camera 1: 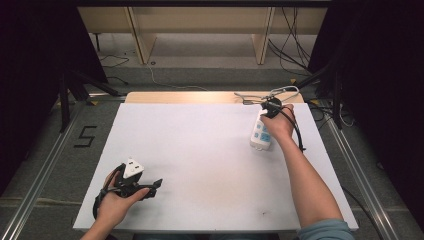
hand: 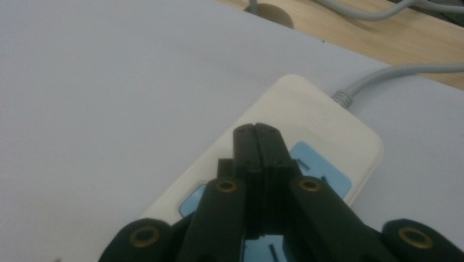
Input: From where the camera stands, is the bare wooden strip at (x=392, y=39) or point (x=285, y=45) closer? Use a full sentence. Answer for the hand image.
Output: Of the bare wooden strip at (x=392, y=39) and point (x=285, y=45), the shallower in depth is point (x=285, y=45).
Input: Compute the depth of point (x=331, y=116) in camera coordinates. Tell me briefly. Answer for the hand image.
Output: The distance between the lens and point (x=331, y=116) is 14.1 centimetres.
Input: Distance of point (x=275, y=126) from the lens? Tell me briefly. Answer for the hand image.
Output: Measured from the camera, point (x=275, y=126) is 13.6 centimetres away.
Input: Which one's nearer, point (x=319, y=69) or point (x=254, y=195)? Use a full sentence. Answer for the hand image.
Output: Looking at point (x=319, y=69) and point (x=254, y=195), what sits nearer the lens is point (x=254, y=195).
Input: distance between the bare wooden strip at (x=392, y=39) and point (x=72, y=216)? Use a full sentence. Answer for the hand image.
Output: The distance separating the bare wooden strip at (x=392, y=39) and point (x=72, y=216) is roughly 28.7 centimetres.
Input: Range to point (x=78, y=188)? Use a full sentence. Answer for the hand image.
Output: From where the picture was taken, point (x=78, y=188) is about 14.4 centimetres away.
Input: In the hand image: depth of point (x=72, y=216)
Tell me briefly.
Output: The photo places point (x=72, y=216) at a depth of 13.8 centimetres.
